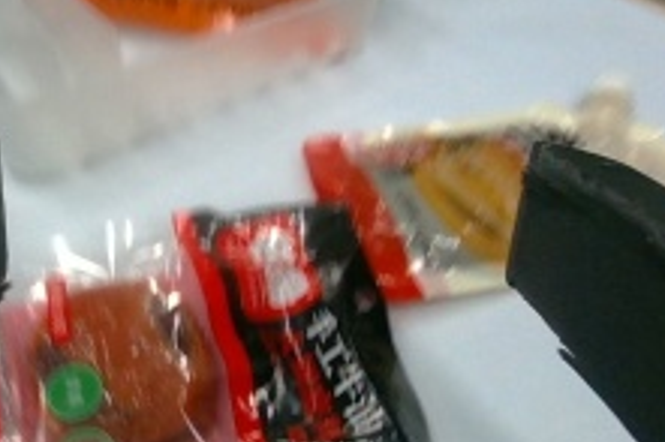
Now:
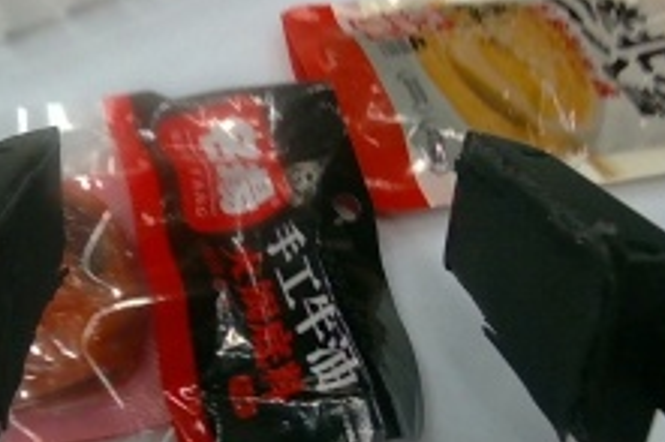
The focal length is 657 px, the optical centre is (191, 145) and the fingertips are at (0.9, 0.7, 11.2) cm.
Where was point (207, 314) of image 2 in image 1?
[267, 381]
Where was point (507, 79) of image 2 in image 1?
[479, 198]
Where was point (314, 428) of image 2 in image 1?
out of view
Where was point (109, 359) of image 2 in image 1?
[197, 417]
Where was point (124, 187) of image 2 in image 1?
[195, 286]
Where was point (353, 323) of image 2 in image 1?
[377, 384]
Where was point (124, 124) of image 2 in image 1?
[190, 235]
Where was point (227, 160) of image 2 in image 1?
[271, 264]
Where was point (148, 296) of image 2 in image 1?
[222, 369]
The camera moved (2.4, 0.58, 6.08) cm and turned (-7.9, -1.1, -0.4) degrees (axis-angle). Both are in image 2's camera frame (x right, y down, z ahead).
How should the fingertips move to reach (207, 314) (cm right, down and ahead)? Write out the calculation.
Match in image 1: (267, 381)
Lens distortion: small
Without the rotation = (267, 381) rotated by (7.9, 1.1, 0.4) degrees = (275, 284)
Shift in x = 275 - 207 = 68 px
Pixels from centre = 275 - 191 = 84 px
Depth = (focal length * move right - pixels from centre * move ahead) / shift = (657 * 2.4 - 84 * 6.08) / 68 = (1576.8 - 510.72) / 68 = 1066.08 / 68 = 15.7 cm
Right of the camera = (x - centre x) * depth / focal length = (207 - 191) * 15.7 / 657 = 0.4 cm
Down from the camera = (y - centre y) * depth / focal length = (314 - 145) * 15.7 / 657 = 4.0 cm
From the fingertips = (right, down, depth) - fingertips = (0.4, 4.0, 15.7) - (0.9, 0.7, 11.2) = (-0.5, 3.3, 4.5) cm
Between the fingers? no
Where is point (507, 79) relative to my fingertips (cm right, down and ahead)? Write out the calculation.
Match in image 1: (479, 198)
Lens distortion: small
Without the rotation = (479, 198) rotated by (7.9, 1.1, 0.4) degrees = (494, 109)
Shift in y = 109 - 79 = 30 px
Pixels from centre = 109 - 145 = -36 px
Depth = (focal length * move down - pixels from centre * move ahead) / shift = (657 * 0.58 - (-36) * 6.08) / 30 = (381.06 - (-218.88)) / 30 = 599.94 / 30 = 20.0 cm
Right of the camera = (x - centre x) * depth / focal length = (507 - 191) * 20.0 / 657 = 9.6 cm
Down from the camera = (y - centre y) * depth / focal length = (79 - 145) * 20.0 / 657 = -2.0 cm
From the fingertips = (right, down, depth) - fingertips = (9.6, -2.0, 20.0) - (0.9, 0.7, 11.2) = (8.7, -2.7, 8.8) cm
Between the fingers? no
